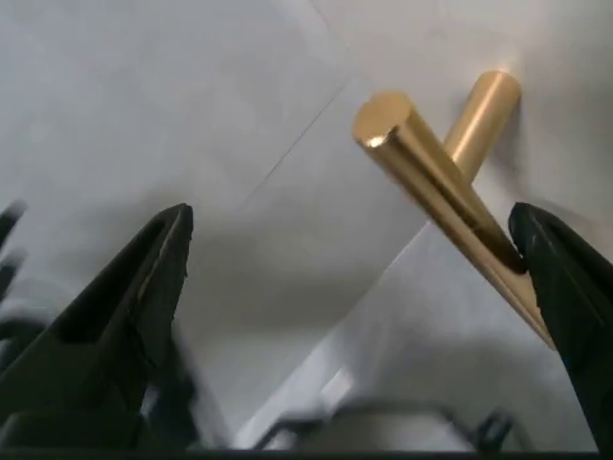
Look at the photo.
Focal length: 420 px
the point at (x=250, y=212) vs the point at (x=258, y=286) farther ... the point at (x=258, y=286)
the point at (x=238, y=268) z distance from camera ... 27.7 inches
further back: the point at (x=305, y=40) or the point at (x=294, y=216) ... the point at (x=294, y=216)
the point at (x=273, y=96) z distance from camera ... 21.1 inches
